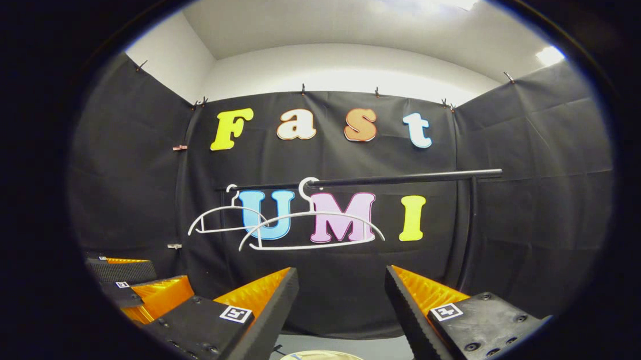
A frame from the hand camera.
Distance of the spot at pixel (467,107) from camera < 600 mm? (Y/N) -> N
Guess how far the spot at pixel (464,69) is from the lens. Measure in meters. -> Depth: 1.395 m.
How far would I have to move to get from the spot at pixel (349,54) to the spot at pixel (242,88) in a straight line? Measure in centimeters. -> Best guess: 109.2 cm.
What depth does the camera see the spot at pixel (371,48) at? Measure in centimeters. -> It's roughly 144.1 cm from the lens.
